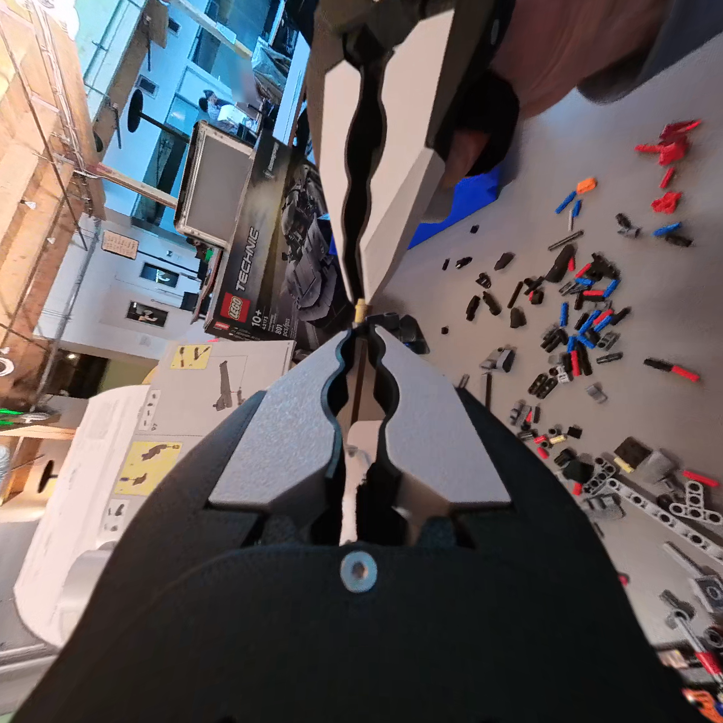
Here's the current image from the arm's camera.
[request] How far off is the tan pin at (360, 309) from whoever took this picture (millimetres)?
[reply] Looks like 144 mm.
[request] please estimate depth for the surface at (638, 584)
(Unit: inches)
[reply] I'd estimate 8.3 in.
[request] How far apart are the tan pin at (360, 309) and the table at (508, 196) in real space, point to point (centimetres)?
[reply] approx 36.0 cm
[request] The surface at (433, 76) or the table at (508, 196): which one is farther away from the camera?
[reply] Probably the table at (508, 196).
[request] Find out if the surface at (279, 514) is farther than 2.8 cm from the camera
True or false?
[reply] True.
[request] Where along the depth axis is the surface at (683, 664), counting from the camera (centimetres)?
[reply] 18.3 cm, roughly.
